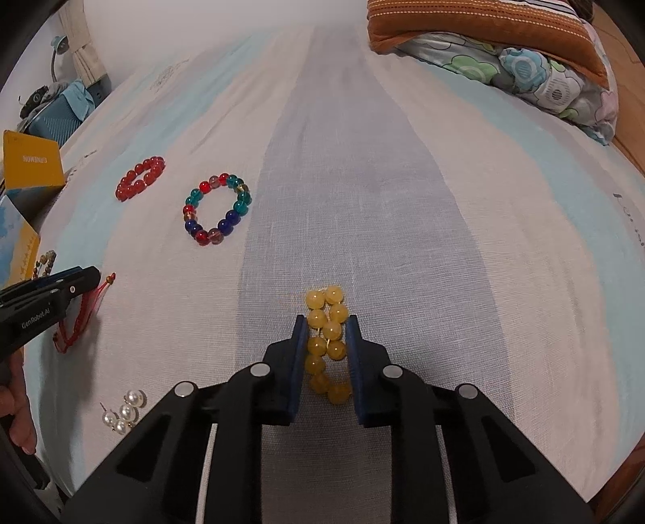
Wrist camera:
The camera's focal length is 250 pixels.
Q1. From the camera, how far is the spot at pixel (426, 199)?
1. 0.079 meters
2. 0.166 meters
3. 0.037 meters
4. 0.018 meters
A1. 2

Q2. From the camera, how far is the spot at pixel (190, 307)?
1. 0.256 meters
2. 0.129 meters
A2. 2

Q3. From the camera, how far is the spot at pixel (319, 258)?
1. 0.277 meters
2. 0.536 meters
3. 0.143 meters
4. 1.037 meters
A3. 3

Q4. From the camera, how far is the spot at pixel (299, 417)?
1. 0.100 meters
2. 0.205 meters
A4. 1

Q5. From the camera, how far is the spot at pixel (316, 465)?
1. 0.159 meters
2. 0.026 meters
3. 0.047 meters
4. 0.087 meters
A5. 4

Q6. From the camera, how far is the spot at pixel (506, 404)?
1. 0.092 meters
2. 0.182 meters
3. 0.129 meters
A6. 1

